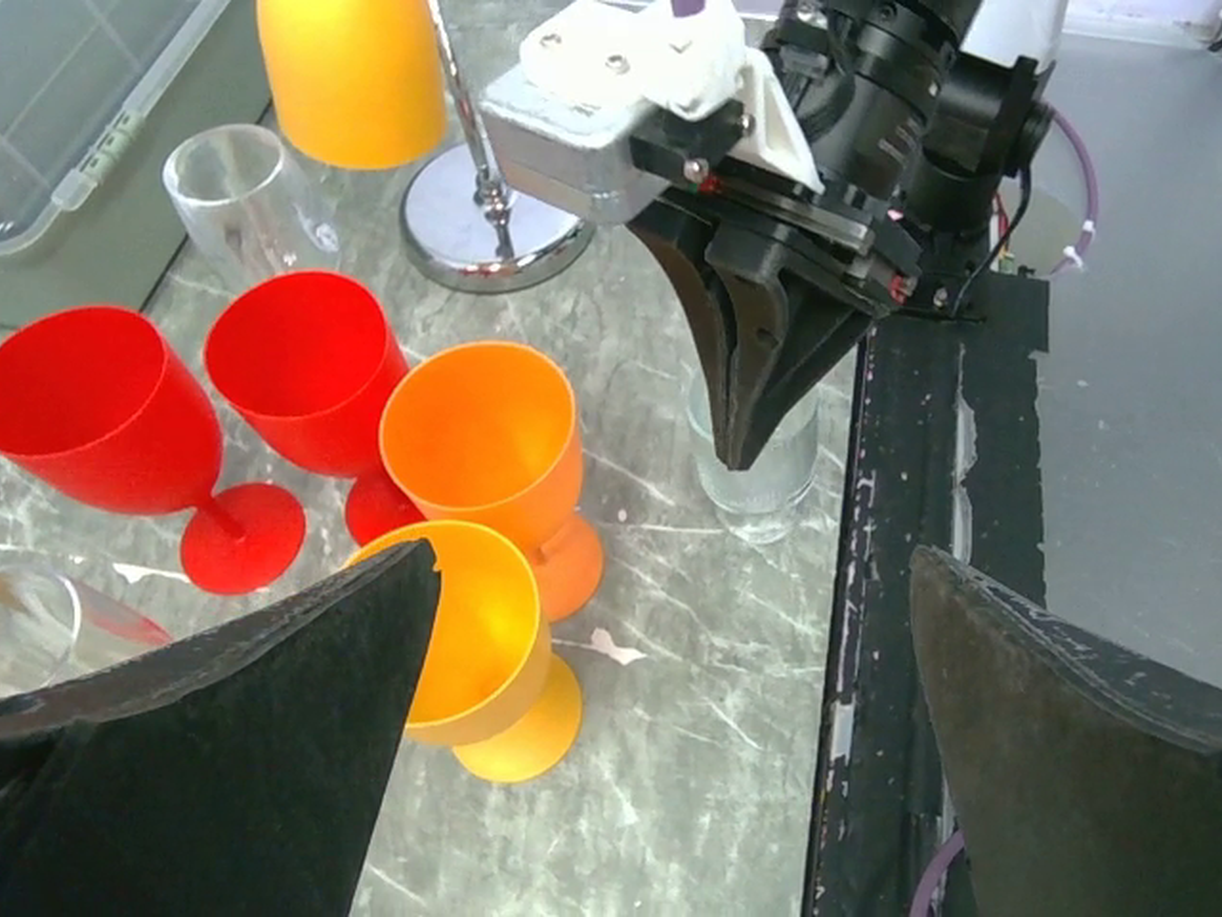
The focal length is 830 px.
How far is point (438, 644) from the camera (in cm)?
38.1
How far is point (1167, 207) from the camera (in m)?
0.640
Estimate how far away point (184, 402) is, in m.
0.380
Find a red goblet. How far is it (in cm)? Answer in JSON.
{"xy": [88, 409], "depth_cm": 40.3}
